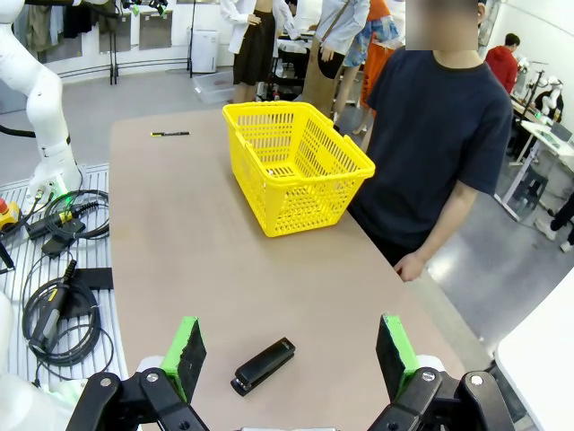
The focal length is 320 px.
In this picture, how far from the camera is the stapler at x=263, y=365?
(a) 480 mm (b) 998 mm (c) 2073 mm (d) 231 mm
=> (a) 480 mm
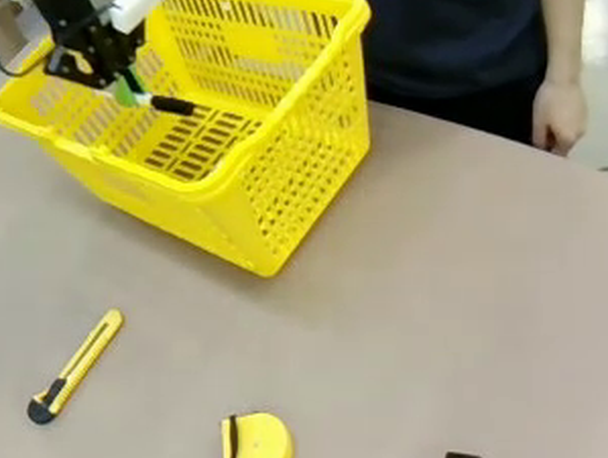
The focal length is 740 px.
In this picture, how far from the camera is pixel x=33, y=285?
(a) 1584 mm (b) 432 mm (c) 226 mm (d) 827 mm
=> (d) 827 mm
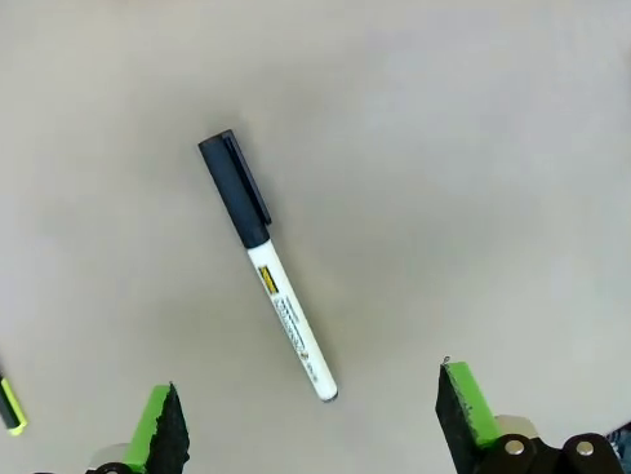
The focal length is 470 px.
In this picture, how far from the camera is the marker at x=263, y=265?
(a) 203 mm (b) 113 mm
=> (a) 203 mm
